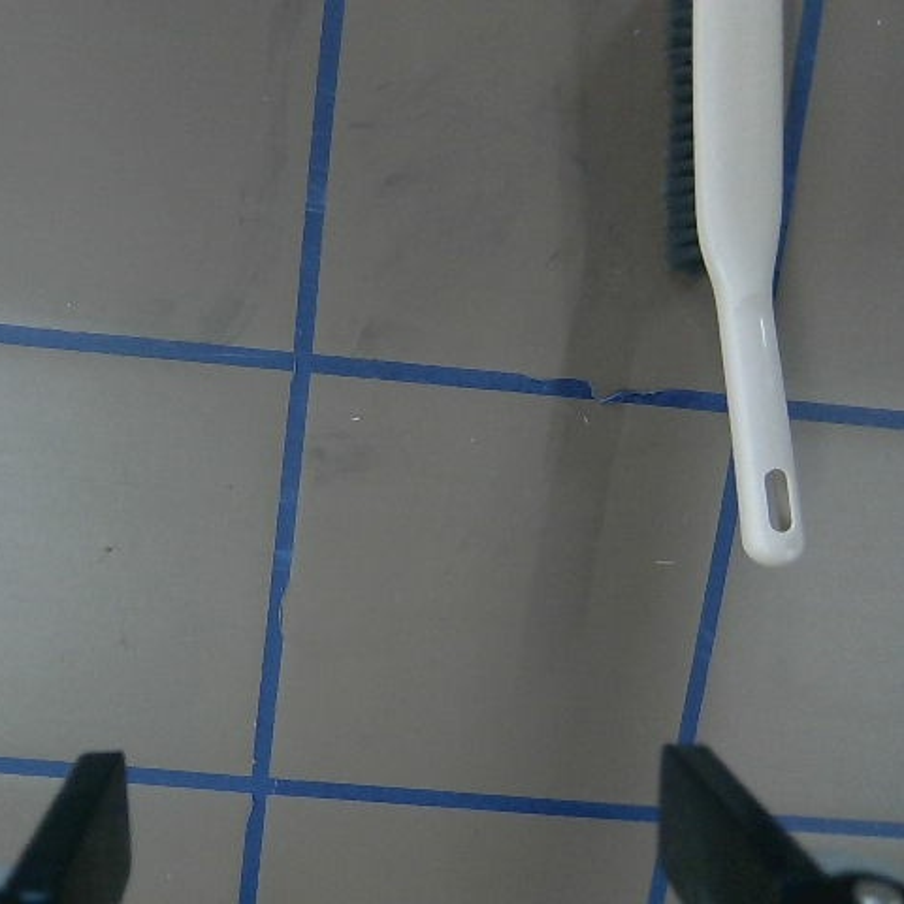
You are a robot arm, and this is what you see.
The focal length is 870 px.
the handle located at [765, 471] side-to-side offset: 18 cm to the right
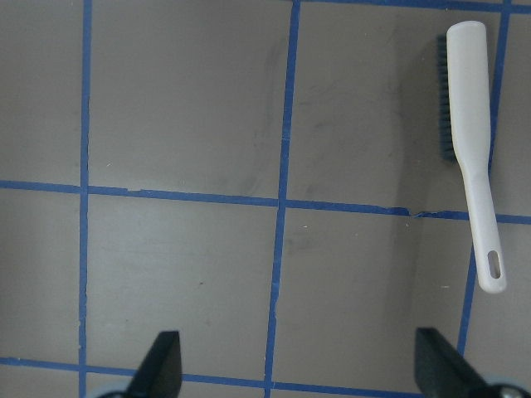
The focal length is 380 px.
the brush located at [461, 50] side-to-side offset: 18 cm to the right
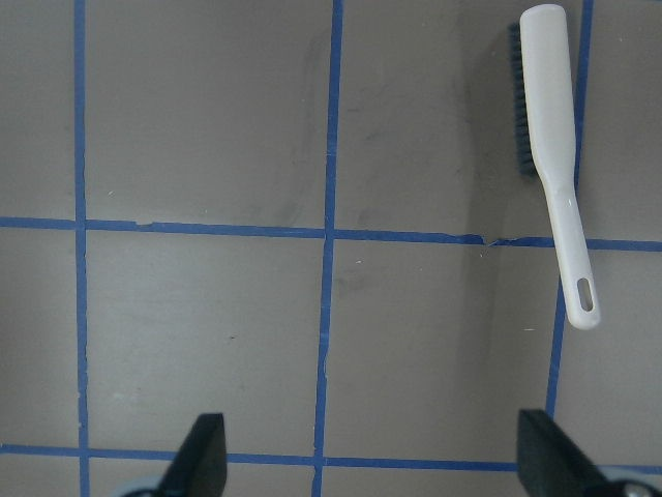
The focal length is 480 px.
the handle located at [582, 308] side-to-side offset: 20 cm to the right
